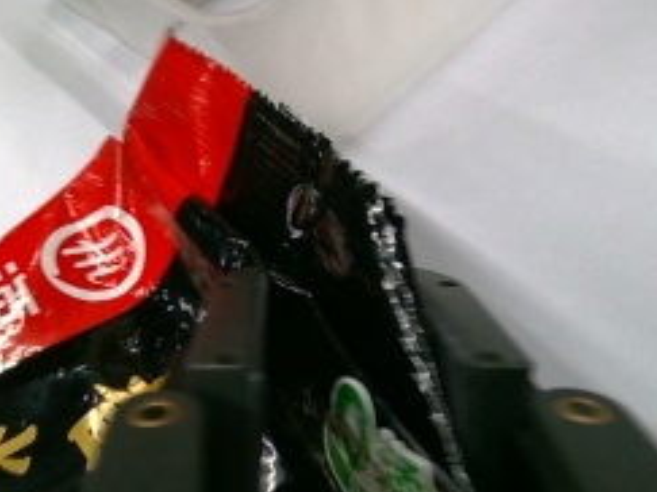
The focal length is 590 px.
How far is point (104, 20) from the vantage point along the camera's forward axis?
0.741ft

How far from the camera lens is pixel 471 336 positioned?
7.5cm

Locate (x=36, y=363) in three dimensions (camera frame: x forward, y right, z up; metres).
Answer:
(0.116, -0.061, -0.024)

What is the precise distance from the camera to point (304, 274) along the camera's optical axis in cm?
9.2

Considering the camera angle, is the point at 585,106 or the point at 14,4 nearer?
the point at 585,106

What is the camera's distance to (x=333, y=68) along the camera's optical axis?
14.3cm

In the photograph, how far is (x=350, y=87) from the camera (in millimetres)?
151

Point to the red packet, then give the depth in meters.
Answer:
(25, 317), 0.123 meters

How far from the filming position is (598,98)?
0.154 m

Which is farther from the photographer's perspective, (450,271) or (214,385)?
(450,271)

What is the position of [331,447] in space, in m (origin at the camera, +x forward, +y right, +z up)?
(0.080, 0.000, -0.028)

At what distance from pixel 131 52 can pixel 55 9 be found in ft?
0.243

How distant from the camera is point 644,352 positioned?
0.378 feet

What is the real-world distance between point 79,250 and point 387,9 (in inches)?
3.63

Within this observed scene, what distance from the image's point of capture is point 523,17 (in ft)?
0.585

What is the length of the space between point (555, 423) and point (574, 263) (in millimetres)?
73

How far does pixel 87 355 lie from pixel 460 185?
0.096 m

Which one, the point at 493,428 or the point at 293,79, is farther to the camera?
the point at 293,79
